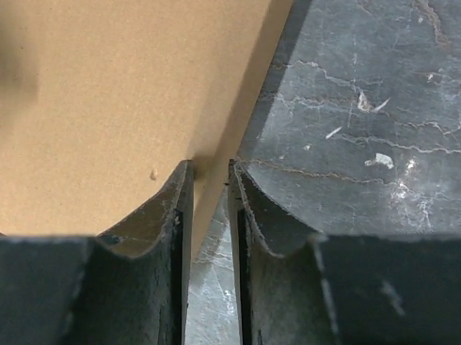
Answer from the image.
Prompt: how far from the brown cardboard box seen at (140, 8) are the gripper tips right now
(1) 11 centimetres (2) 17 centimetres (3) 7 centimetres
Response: 3

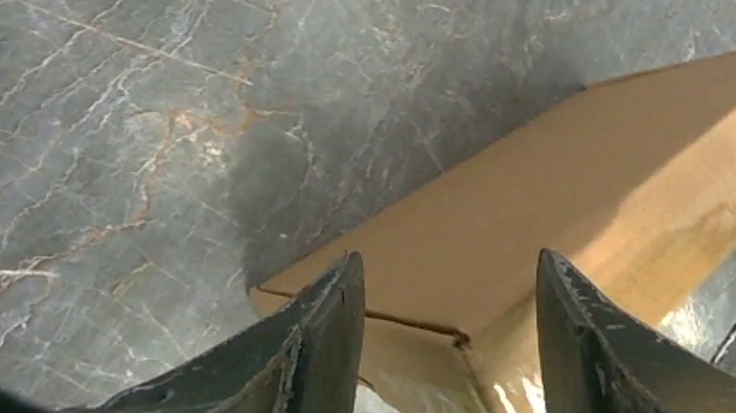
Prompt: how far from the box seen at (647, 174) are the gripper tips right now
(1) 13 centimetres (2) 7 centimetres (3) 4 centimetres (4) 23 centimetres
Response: 2

